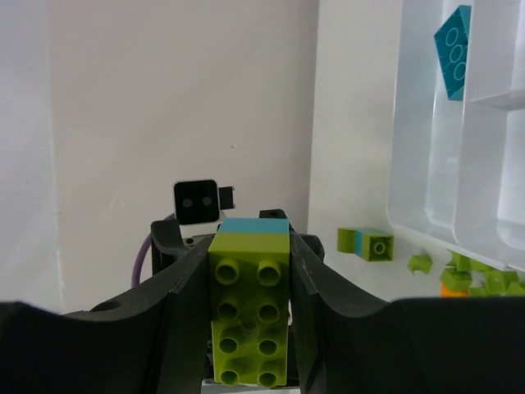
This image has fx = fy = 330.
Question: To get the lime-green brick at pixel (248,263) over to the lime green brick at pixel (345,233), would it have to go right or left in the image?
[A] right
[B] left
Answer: A

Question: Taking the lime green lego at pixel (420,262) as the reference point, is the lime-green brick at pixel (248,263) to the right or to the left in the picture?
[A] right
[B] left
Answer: B

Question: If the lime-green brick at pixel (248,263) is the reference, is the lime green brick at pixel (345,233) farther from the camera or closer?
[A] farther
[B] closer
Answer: A

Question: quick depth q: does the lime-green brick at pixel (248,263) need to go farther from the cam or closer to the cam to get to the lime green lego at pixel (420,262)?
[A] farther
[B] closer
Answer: A

